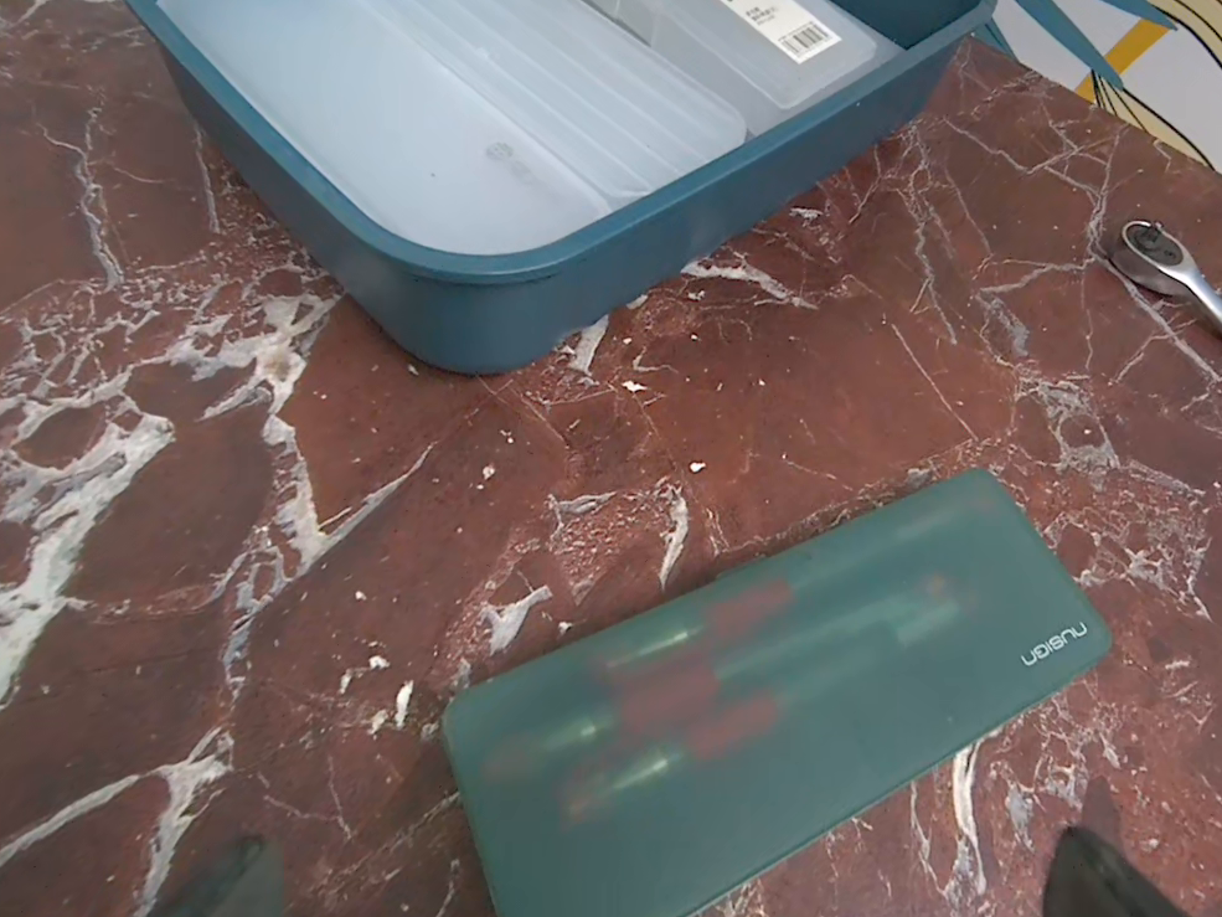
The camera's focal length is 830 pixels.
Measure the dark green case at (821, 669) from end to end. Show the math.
Real span ≈ 19.4 cm
Endpoints: (482, 859), (1044, 546)
Apparent span = √((1044 − 482)² + (859 − 546)²) = 643 px
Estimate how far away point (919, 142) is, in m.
0.455
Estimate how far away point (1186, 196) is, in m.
0.463
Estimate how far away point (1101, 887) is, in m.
0.083
